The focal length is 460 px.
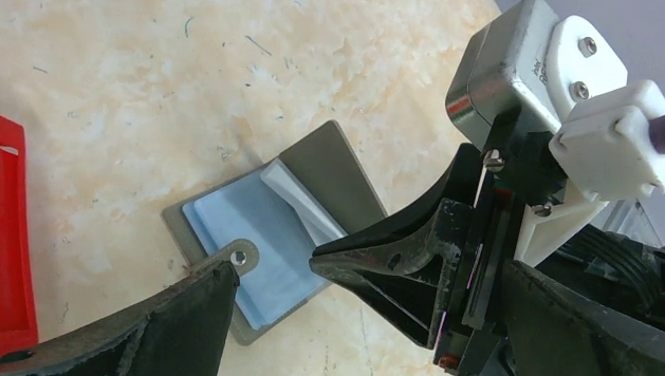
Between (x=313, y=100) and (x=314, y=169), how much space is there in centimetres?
10.1

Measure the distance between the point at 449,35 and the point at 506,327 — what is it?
0.447m

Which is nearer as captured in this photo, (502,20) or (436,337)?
(502,20)

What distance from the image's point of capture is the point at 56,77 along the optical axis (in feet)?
0.959

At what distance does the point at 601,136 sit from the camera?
92 mm

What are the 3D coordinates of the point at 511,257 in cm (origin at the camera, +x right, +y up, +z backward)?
(5.9, -2.3, -14.5)

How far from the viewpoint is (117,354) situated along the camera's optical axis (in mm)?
81

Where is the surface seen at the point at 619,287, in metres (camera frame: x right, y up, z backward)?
(0.104, -0.036, -0.156)

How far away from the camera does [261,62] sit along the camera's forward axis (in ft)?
1.230

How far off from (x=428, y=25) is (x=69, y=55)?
1.157 ft

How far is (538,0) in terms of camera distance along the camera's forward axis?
4.84 inches

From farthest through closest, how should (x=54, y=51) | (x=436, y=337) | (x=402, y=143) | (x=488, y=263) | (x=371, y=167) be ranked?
(x=402, y=143) → (x=371, y=167) → (x=54, y=51) → (x=436, y=337) → (x=488, y=263)

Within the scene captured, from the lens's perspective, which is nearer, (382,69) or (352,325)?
(352,325)

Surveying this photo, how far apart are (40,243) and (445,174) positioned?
0.225 m

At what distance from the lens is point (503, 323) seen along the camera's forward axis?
15.0 centimetres

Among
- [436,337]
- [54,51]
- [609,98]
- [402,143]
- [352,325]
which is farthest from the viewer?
[402,143]

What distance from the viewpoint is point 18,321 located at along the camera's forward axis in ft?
0.699

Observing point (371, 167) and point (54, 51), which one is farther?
point (371, 167)

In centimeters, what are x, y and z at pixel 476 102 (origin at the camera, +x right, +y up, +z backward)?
(3.7, 2.2, -11.7)

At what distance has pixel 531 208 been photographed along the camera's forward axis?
5.21 inches

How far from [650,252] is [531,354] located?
0.275 ft

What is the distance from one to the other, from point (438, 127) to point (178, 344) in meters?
0.400

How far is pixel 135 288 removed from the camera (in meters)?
0.279
